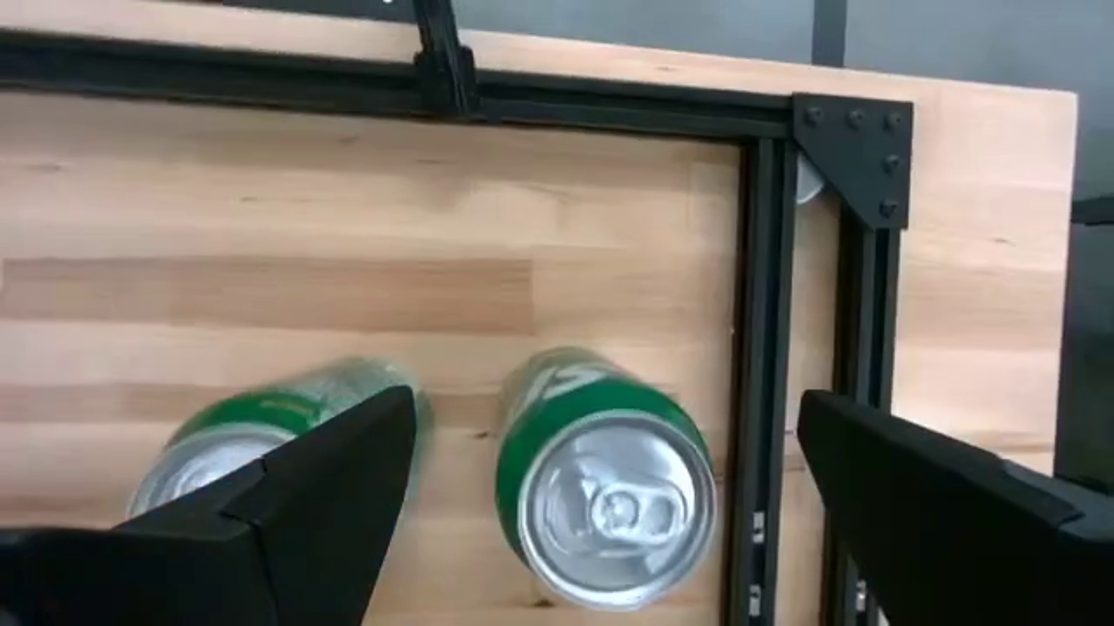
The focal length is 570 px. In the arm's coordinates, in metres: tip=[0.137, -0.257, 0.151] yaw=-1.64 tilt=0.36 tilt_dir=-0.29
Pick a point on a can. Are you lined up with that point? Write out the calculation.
Can: at (604, 480)
Where the gripper would land: (582, 367)
Gap right in the picture ≈ 0.003 m
Gap up in the picture ≈ -0.026 m
Picture right, in the arm's axes = (cos(yaw), sin(yaw)) = (cos(-1.64), sin(-1.64)) = (-0.069, -0.998)
Picture up, in the arm's axes = (-sin(yaw), cos(yaw)) = (0.998, -0.069)
Move = gap right × picture right + gap up × picture up = 0.003 × (-0.069, -0.998) + (-0.026) × (0.998, -0.069) = (-0.026, -0.001) m
Target = tip + move = (0.137, -0.257) + (-0.026, -0.001) = (0.111, -0.258) m
Length of the move = √((-0.026)² + (-0.001)²) = 0.026 m
Lined up (within 0.02 m)? 0.026 ≥ 0.02, so no
